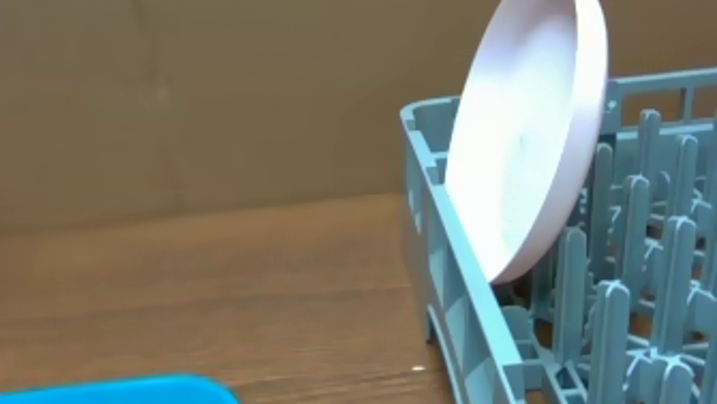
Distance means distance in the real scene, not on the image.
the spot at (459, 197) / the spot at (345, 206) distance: 18.9 centimeters
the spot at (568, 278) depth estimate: 34.0 centimeters
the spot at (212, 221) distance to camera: 61.3 centimeters
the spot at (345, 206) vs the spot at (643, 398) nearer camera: The spot at (643, 398)
